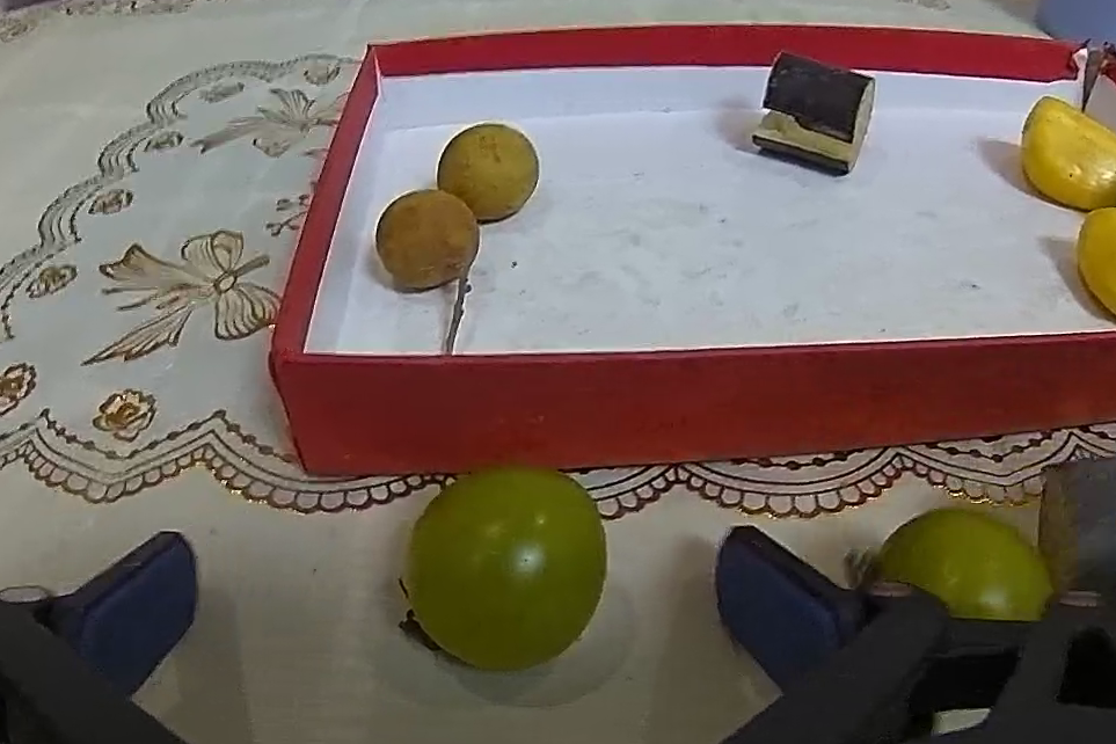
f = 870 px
i need to know: does the red tray at column 906, row 298 go farther from the camera or closer to the camera when it's moved to the green fruit at column 508, row 554?
Closer
Answer right or left: where is the green fruit at column 508, row 554 relative to the red tray at column 906, row 298 in the photo?
Left
Based on the photo, is the green fruit at column 508, row 554 too wide to grip with fingers that open to 2 cm?
Yes
Which direction in the image, down or up, should the red tray at column 906, row 298 be moved toward the green fruit at column 508, row 554?
Down
